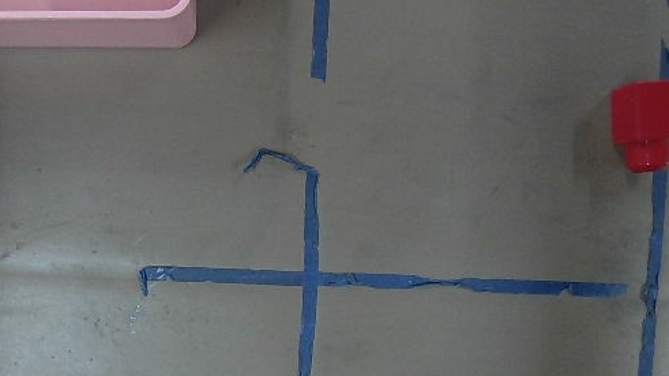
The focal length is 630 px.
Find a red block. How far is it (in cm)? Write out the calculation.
Location: (646, 108)
Edge pixels: (647, 82), (647, 170)
Size in the image = 170 - 82 = 88 px
Physical size ≈ 5.6 cm
Distance from the camera = focal length · physical size / size in the image = 630 · 5.6 / 88 = 40.1 cm
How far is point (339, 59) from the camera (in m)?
0.426
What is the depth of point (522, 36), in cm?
42.8
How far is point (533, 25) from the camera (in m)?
0.427
